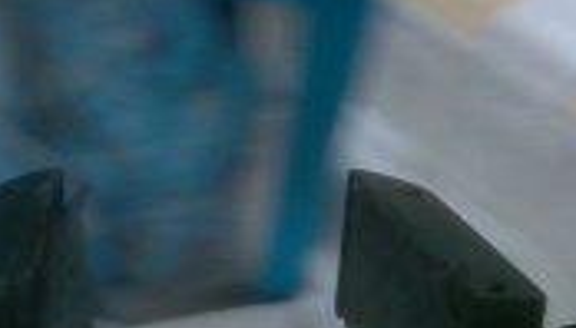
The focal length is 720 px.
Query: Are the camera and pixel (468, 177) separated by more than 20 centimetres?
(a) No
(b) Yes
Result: b
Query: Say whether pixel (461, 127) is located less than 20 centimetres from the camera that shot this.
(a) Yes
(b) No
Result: b
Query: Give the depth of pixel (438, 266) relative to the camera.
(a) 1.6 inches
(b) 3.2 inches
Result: b
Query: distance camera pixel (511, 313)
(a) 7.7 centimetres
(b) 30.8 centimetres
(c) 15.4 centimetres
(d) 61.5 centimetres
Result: a
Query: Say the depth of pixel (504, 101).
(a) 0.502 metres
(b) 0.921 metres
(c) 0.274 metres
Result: c
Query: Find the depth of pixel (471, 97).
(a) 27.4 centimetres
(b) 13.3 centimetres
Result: a
